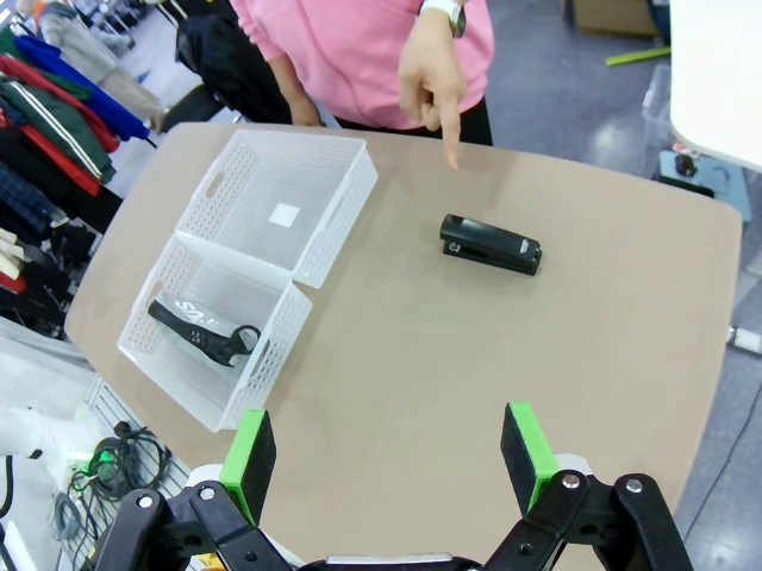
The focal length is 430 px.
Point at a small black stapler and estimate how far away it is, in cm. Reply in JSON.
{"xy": [491, 244], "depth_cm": 46.6}
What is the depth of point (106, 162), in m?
1.588
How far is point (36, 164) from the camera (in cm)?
133.4
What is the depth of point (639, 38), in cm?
160.9
